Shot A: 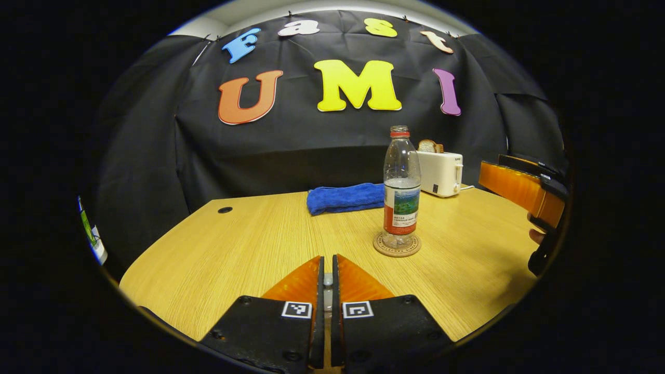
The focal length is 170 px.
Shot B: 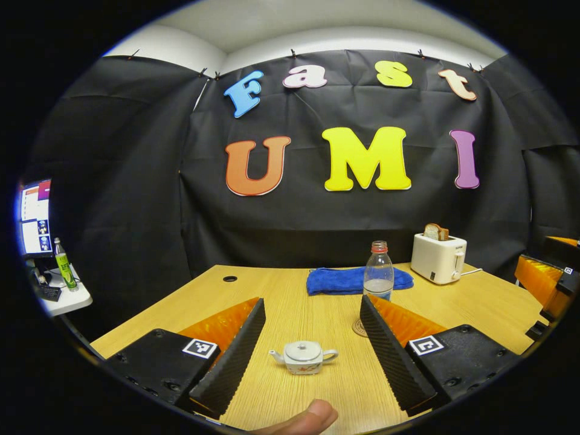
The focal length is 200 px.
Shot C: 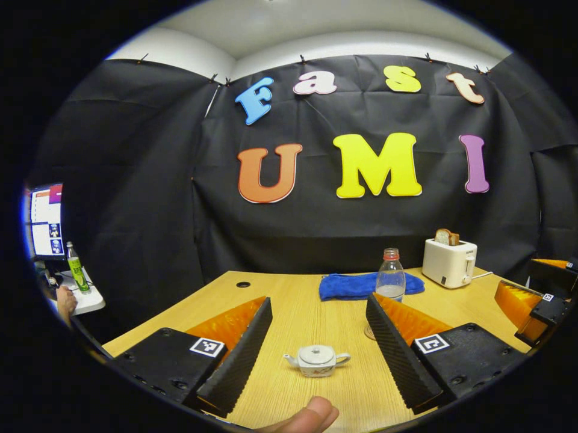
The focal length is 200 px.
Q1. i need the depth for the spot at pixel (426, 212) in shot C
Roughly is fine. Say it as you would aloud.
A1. Fifty-nine centimetres.

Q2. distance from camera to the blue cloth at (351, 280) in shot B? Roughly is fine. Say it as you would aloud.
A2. Fifty-three centimetres.

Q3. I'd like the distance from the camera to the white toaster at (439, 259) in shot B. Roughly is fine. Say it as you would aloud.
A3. Forty-three centimetres.

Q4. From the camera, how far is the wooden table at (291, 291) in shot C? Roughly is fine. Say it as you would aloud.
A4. Fifty-eight centimetres.

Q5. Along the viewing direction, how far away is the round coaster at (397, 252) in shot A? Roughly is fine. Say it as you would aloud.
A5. Twenty-three centimetres.

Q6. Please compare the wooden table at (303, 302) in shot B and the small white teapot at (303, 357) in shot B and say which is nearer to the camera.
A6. The small white teapot.

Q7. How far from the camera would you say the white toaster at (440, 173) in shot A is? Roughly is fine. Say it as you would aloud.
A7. Forty-two centimetres.

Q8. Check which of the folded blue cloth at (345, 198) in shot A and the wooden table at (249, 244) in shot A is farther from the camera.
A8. The folded blue cloth.

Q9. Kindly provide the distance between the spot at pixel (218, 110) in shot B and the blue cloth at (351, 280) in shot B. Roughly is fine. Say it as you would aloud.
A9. One hundred twelve centimetres.

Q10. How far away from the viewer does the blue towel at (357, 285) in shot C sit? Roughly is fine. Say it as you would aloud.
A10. Fifty-three centimetres.

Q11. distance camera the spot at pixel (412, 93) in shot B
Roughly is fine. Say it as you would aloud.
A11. Fifty-nine centimetres.

